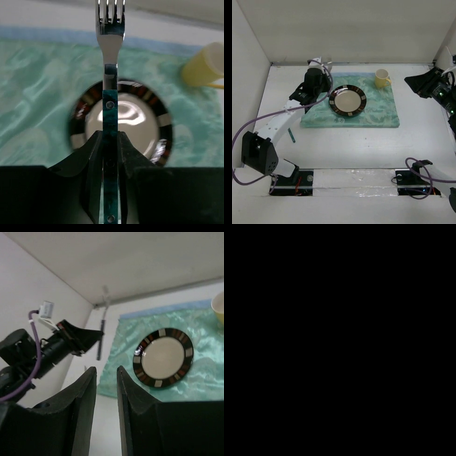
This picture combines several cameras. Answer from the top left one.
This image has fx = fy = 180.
Between the fork at [110, 42] and the plate at [122, 122], which is nearer the lens?
(A) the plate
(B) the fork
(B) the fork
What's the range from the camera to the surface at [36, 126]?
(A) 6.2 inches
(B) 28.3 inches
(C) 13.2 inches
(C) 13.2 inches
What is the depth value of the surface at [118, 24]?
(A) 2.0 inches
(B) 3.2 inches
(C) 5.2 inches
(D) 1.2 inches
(C) 5.2 inches
